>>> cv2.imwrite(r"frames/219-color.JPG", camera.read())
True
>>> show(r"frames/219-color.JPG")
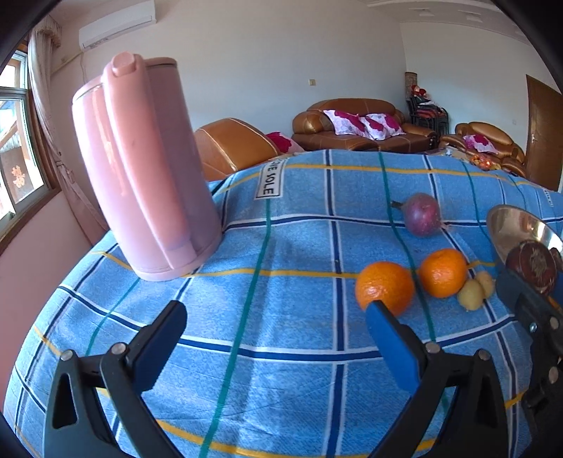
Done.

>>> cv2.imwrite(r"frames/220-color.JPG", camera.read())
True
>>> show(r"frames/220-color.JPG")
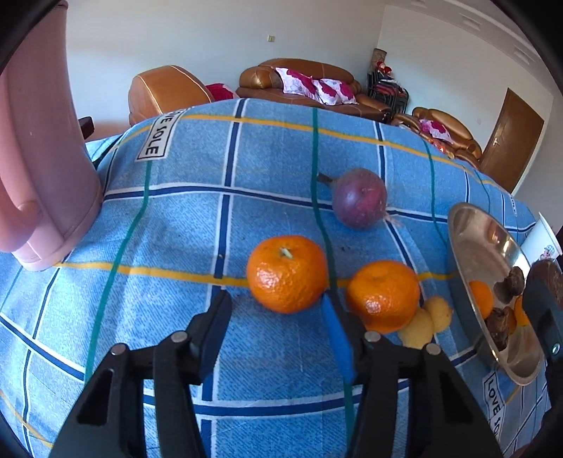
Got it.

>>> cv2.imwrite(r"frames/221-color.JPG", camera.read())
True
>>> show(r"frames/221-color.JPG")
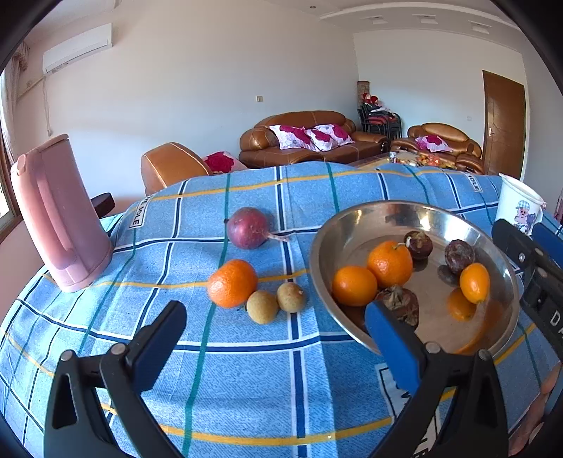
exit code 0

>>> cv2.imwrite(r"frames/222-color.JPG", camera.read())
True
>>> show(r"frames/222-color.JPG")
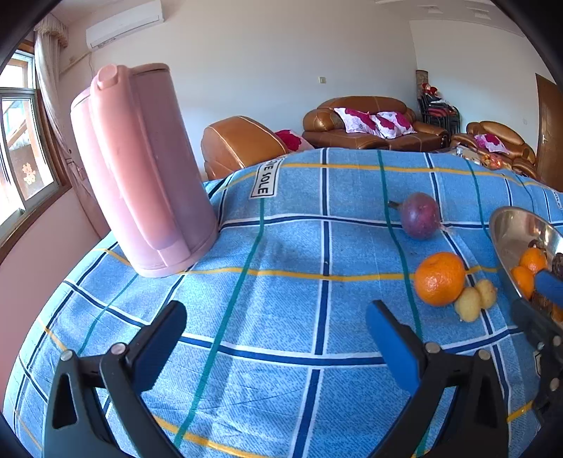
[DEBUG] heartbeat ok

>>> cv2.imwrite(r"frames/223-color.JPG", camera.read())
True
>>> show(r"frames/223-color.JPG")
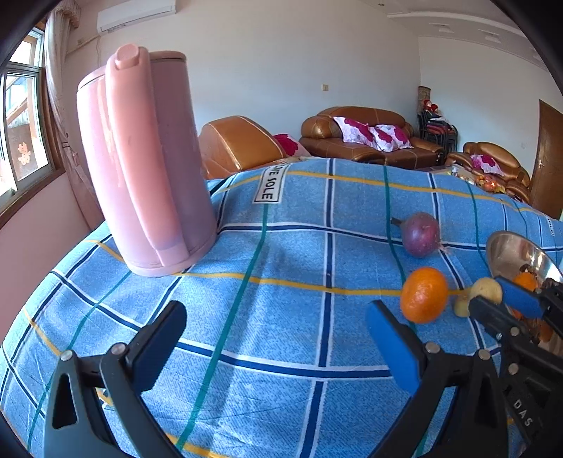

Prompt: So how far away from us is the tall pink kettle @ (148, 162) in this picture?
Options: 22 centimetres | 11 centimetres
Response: 11 centimetres

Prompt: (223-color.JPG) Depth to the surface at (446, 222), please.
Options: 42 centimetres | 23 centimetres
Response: 23 centimetres

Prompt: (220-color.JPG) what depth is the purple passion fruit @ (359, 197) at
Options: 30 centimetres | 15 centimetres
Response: 15 centimetres

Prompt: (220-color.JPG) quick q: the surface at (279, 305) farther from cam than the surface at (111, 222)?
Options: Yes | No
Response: No

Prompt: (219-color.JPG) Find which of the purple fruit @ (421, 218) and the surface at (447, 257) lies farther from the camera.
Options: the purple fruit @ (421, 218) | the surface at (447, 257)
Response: the purple fruit @ (421, 218)

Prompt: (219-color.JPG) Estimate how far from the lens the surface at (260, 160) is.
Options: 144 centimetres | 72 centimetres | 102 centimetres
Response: 102 centimetres

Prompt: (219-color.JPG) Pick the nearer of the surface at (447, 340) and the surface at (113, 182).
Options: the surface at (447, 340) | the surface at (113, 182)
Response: the surface at (447, 340)

